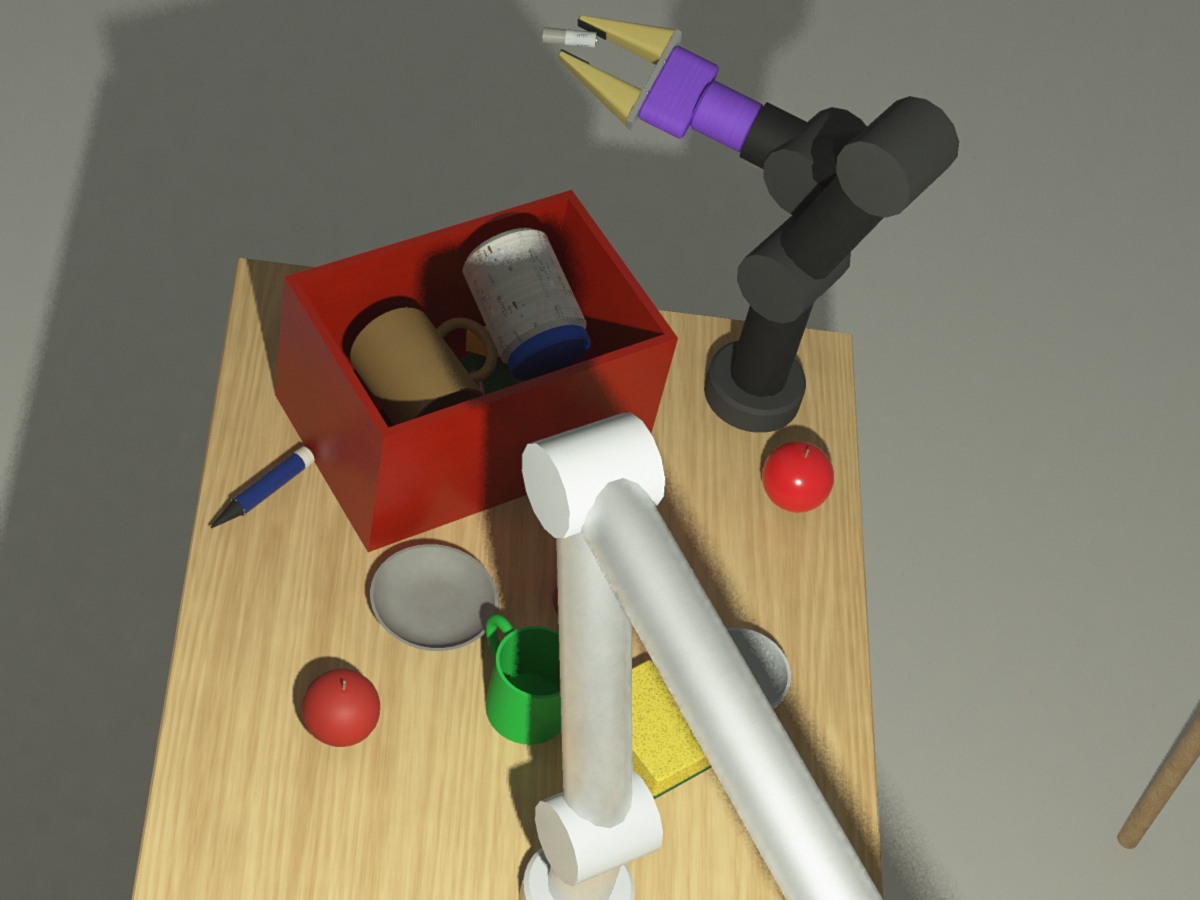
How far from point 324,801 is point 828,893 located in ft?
2.023

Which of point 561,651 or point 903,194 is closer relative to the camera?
point 561,651

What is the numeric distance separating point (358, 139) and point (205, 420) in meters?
0.604

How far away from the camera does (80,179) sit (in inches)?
136.63

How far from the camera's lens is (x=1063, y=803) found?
10.067 feet

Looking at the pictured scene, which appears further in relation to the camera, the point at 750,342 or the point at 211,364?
the point at 211,364

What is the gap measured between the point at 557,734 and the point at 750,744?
1.761ft

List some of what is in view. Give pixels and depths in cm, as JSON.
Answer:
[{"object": "battery", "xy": [569, 37], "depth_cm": 218.8}]

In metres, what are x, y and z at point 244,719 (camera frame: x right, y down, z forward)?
(-0.306, 0.232, 2.017)

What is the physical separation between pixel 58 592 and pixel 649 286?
1.012 meters

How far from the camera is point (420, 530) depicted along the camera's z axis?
2163 millimetres

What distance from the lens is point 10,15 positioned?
144.02 inches

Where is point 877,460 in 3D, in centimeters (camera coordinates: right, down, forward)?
(40.0, 1.5, 337.9)

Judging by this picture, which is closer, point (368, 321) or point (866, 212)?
point (866, 212)

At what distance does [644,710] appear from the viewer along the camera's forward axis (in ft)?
6.711

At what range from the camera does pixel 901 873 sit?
2.966 meters

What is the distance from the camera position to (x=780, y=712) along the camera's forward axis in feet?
6.916

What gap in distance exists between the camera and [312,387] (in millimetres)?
2135
